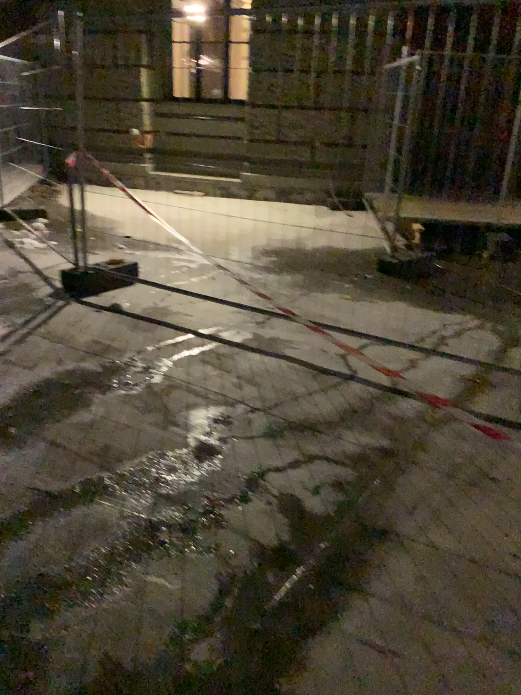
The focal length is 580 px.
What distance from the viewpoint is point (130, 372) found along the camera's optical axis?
128 inches

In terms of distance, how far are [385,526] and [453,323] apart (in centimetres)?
263

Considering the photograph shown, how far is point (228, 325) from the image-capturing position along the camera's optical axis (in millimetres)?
3977

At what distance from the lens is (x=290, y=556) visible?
195cm

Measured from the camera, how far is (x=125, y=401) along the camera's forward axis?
9.58 ft

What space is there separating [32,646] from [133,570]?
0.36 m

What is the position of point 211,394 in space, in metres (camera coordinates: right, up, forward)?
(-0.25, -0.29, 3.06)

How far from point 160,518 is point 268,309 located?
241 centimetres

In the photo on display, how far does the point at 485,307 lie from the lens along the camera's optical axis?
15.9ft

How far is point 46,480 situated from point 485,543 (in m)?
1.66

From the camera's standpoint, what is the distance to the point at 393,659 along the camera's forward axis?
158 centimetres

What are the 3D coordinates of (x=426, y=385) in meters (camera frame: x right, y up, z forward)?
(0.95, -0.26, 3.30)

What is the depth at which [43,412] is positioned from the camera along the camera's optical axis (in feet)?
9.03

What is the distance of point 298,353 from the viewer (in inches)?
142

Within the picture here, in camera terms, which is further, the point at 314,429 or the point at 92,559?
the point at 314,429

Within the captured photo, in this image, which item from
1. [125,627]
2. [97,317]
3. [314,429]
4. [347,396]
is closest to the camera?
[125,627]

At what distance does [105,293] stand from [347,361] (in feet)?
6.74

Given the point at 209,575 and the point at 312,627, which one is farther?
the point at 209,575

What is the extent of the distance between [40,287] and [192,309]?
4.37 feet

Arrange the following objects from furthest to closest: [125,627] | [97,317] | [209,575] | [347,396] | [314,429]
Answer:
[97,317], [347,396], [314,429], [209,575], [125,627]

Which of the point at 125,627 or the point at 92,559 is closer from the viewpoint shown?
the point at 125,627

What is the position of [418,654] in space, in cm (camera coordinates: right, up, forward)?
(44, -87, 160)

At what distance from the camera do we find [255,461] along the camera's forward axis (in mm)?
2477
